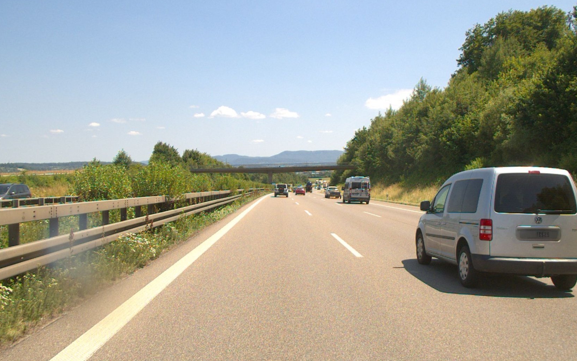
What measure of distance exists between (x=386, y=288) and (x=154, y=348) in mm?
4250

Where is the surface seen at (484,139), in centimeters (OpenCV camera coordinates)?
(1992, -400, 5762)

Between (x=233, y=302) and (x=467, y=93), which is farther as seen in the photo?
(x=467, y=93)

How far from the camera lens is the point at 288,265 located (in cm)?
1068

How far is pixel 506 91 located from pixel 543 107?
460 inches

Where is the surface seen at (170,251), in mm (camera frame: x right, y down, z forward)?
(-2611, 1508, 12562)

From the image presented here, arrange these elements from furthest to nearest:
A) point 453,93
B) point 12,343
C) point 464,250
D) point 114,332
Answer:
point 453,93 > point 464,250 > point 114,332 > point 12,343

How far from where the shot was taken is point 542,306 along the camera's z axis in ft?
24.3

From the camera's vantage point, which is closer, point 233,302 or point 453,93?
point 233,302

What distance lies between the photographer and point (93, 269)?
7.86 metres

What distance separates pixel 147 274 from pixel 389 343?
5167mm

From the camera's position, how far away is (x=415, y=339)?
5718 millimetres

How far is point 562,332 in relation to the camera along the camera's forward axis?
605 cm

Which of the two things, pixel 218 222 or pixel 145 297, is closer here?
pixel 145 297

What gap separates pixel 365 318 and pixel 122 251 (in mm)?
5103

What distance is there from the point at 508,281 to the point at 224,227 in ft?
43.9

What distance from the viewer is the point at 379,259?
39.1 feet

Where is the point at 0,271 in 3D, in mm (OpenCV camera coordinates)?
(-3110, 938, 6118)

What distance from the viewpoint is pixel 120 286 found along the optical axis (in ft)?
27.0

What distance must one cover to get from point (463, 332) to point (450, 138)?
6467cm

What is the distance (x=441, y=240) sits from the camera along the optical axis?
10381 mm

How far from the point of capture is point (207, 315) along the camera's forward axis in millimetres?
6635

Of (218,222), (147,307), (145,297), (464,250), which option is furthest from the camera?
(218,222)
